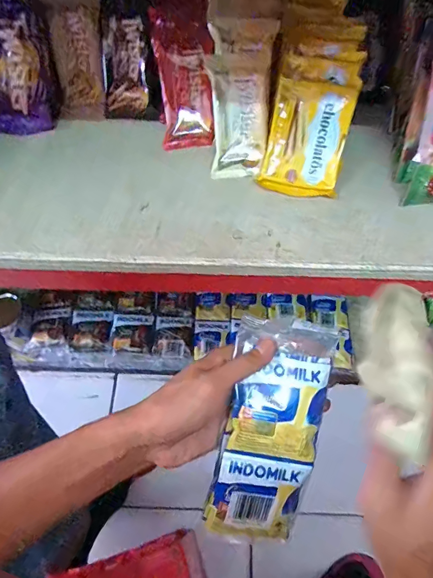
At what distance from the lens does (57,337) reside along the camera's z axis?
28.97 inches

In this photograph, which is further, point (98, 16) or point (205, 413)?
point (98, 16)

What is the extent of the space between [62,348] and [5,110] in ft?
1.37

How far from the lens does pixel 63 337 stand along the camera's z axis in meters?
0.73

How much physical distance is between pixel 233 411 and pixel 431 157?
36.0 cm

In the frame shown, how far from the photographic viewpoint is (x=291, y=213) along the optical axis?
0.47 meters

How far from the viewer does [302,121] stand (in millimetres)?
460

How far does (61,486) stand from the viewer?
290 mm

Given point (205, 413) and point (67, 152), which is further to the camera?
point (67, 152)

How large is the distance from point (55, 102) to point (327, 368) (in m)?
0.49

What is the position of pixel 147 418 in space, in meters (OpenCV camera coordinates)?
(-0.053, 0.098, 0.292)

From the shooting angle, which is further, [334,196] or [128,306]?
[128,306]

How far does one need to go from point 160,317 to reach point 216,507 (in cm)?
46.3

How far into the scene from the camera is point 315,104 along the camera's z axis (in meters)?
0.45

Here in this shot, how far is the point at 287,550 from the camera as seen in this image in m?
0.98

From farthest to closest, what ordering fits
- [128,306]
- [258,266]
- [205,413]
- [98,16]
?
[128,306], [98,16], [258,266], [205,413]

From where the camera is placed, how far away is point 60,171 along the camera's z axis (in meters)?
0.52

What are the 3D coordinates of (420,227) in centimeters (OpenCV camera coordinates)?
(24.2, -7.3, 45.7)

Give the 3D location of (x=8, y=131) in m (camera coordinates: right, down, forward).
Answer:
(-0.279, -0.211, 0.517)

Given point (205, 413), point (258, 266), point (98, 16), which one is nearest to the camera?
point (205, 413)

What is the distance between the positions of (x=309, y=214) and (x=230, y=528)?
34.1cm

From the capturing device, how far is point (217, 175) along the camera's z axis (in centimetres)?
49.6

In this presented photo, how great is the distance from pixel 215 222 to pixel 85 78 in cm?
27.7
